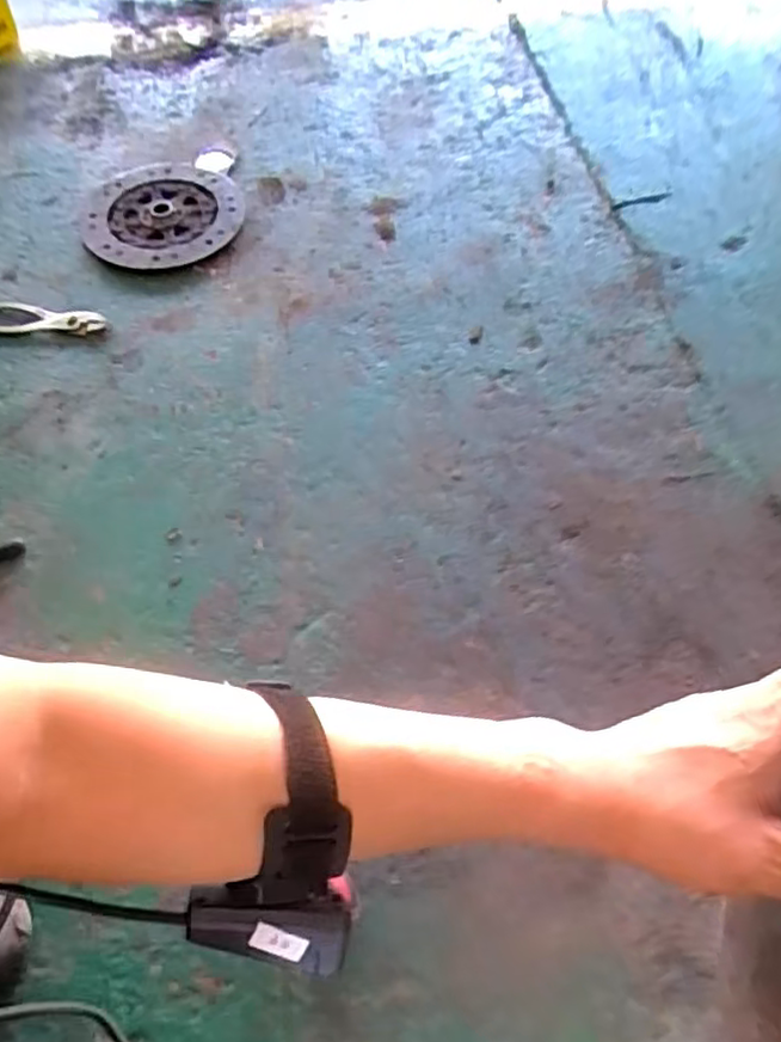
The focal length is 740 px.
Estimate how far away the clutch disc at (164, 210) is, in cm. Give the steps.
Edges: (83, 218), (244, 218)
Real span ≈ 22.3 cm
Apparent span = 244 - 83 = 161 px
Distance from the camera = focal length · real span / apparent span = 740 · 22.3 / 161 = 102.5 cm
